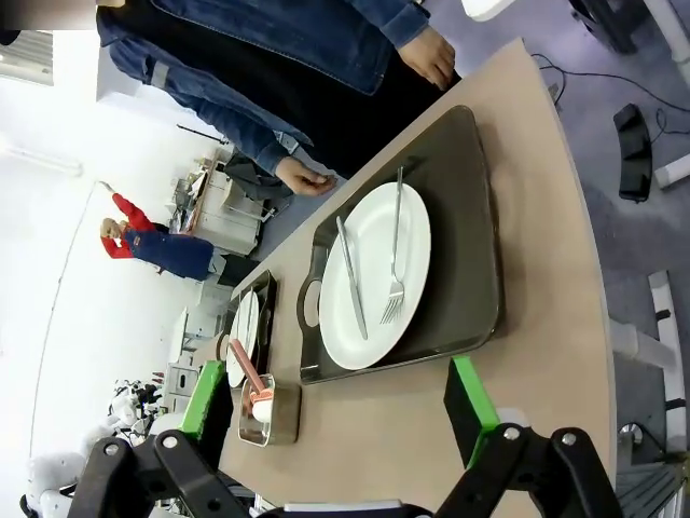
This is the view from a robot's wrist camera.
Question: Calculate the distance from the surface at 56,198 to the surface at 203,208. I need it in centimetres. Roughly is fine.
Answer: About 209 centimetres

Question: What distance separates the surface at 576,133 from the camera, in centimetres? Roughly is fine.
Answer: About 117 centimetres

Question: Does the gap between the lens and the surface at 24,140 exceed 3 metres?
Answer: Yes

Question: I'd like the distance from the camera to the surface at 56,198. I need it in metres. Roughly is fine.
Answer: About 4.06 metres

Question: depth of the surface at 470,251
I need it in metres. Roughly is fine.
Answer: About 0.39 metres

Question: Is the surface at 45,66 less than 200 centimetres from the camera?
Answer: No

